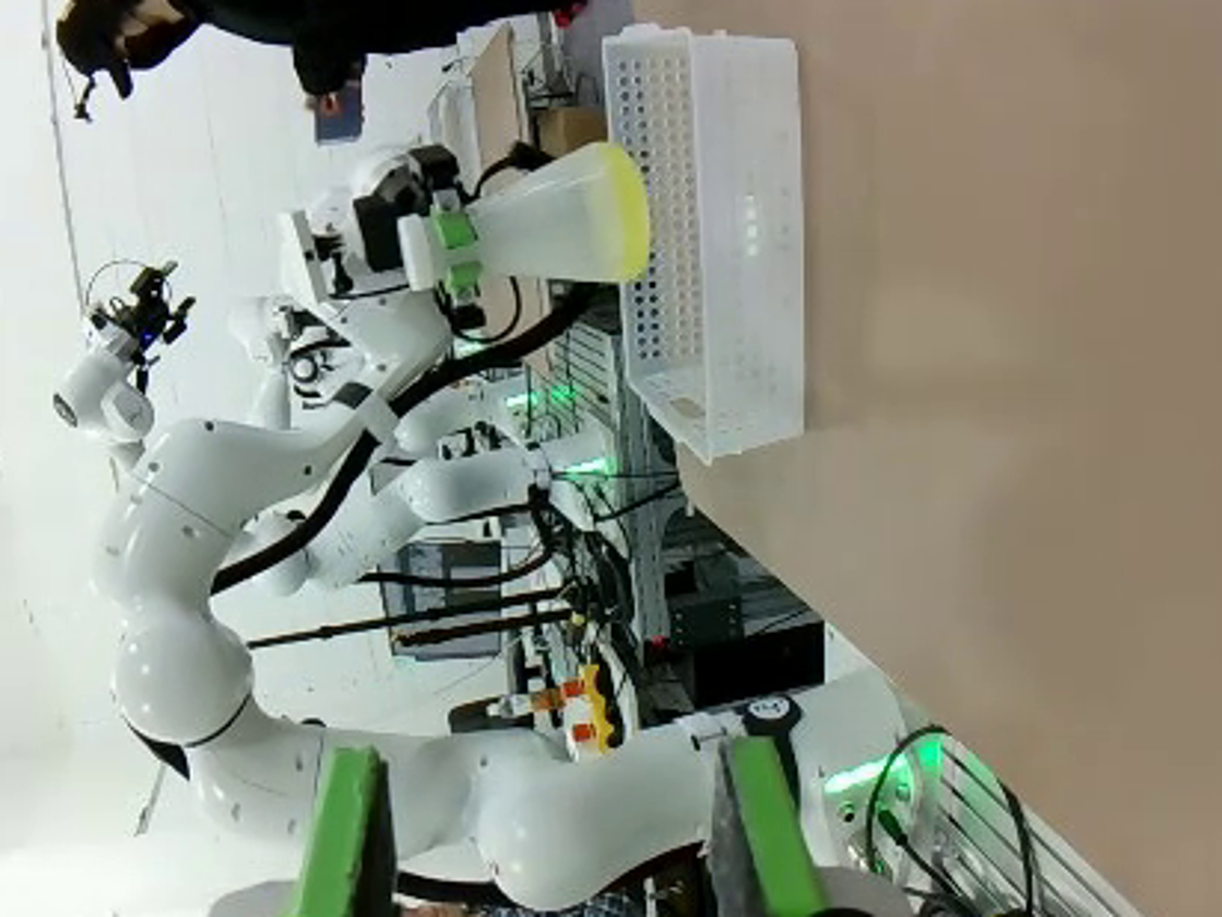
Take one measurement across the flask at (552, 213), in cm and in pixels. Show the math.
Physical span ≈ 12.8 cm
Endpoints: (473, 213), (648, 213)
Span in the image = 648 − 473 = 175 px
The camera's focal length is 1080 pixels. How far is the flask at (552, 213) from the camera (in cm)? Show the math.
Distance from the camera = focal length × physical span / span in the image = 1080 × 12.8 / 175 = 79.0 cm
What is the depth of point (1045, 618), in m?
0.465
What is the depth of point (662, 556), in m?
2.065
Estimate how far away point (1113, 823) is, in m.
0.420
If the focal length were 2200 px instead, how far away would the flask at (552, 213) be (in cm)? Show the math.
Distance from the camera = focal length × physical span / span in the image = 2200 × 12.8 / 175 = 160.9 cm
